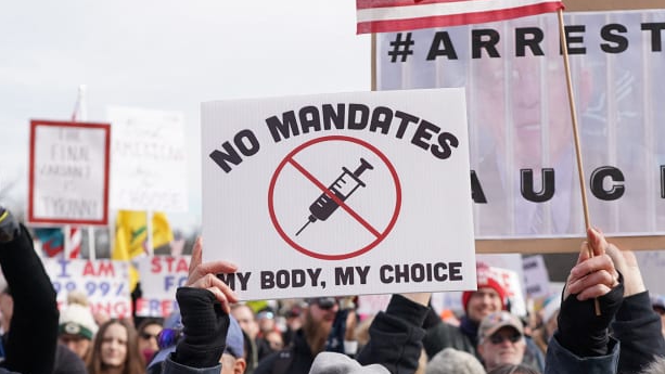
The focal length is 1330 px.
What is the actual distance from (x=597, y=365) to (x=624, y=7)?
5.47 feet

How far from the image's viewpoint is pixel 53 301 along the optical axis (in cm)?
493

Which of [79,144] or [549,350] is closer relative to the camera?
[549,350]

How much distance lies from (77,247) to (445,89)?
39.9ft

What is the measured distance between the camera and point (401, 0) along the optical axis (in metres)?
4.22

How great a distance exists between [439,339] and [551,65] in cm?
448

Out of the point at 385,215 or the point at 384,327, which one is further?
the point at 384,327

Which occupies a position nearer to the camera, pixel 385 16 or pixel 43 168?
pixel 385 16

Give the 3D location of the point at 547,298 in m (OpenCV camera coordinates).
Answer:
(2.76, 1.43, 16.98)

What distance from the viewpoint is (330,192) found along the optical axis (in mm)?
3867

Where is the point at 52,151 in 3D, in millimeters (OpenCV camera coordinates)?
(-2650, -335, 12689)

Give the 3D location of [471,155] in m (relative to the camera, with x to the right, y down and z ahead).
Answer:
(0.45, -0.10, 4.35)

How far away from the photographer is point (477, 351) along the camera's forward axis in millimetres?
9101

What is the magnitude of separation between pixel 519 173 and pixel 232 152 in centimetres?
98

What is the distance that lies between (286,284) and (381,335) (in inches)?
36.5

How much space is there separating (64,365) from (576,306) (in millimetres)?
4552

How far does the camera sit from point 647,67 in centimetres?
435

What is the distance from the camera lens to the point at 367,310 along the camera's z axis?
555 inches

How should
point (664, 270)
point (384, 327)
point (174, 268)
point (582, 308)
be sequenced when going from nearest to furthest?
point (582, 308) < point (384, 327) < point (664, 270) < point (174, 268)

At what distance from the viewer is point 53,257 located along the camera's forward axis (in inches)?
593

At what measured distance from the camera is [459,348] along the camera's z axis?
8.86 metres

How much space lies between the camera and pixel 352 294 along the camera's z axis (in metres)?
3.81

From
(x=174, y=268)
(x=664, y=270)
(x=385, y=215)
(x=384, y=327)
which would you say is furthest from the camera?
(x=174, y=268)
